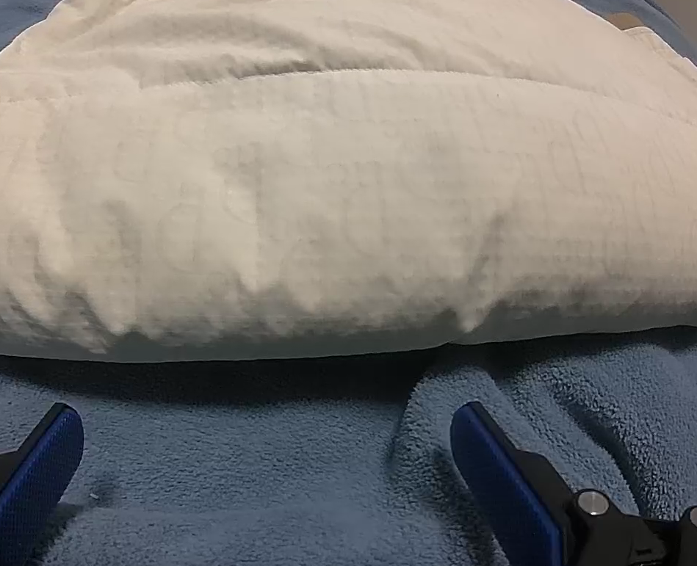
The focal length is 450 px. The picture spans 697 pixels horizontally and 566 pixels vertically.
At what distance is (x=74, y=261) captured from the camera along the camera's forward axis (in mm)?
141

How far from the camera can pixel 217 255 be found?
0.147m

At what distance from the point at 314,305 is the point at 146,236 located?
0.208 feet

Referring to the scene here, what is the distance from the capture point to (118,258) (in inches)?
5.65

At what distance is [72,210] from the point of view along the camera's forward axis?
14.4 centimetres

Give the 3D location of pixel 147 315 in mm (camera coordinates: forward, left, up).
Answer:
(146, 69, -11)

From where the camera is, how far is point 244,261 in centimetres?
14.8

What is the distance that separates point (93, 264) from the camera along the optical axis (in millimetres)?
142

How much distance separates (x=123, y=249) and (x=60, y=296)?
0.031 m

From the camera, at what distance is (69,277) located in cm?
14.1

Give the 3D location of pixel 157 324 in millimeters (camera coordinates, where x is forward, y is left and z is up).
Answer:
(147, 66, -15)

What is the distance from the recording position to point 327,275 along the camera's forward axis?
0.151 meters

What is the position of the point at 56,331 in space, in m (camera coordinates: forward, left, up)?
(0.144, 0.109, -0.019)

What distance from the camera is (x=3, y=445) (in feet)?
0.469
